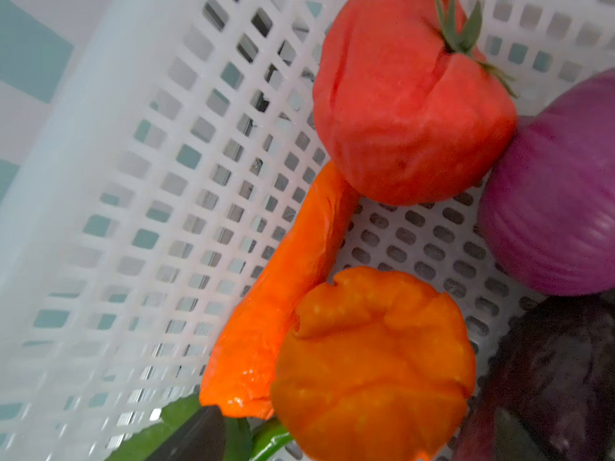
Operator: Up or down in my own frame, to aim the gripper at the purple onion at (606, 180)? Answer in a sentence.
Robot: In the gripper's own frame, the vertical direction toward the purple onion at (606, 180) is up.
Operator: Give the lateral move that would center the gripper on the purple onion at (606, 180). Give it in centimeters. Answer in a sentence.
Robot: Relative to the jaws, the side-to-side position of the purple onion at (606, 180) is 6.7 centimeters right.
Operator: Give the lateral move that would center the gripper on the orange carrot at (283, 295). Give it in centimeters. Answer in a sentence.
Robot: Relative to the jaws, the side-to-side position of the orange carrot at (283, 295) is 3.0 centimeters left.
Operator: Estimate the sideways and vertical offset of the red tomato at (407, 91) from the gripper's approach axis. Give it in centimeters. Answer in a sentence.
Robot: The alignment correction needed for the red tomato at (407, 91) in the end effector's frame is 1.7 centimeters right and 8.3 centimeters up.
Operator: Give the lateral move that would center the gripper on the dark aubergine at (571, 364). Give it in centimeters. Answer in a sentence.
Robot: Relative to the jaws, the side-to-side position of the dark aubergine at (571, 364) is 6.9 centimeters right.
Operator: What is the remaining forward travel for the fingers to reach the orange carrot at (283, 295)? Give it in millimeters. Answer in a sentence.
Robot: The along-axis distance from the fingertips to the orange carrot at (283, 295) works out to 55 millimeters.
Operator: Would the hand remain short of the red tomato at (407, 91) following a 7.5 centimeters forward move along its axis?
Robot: No.
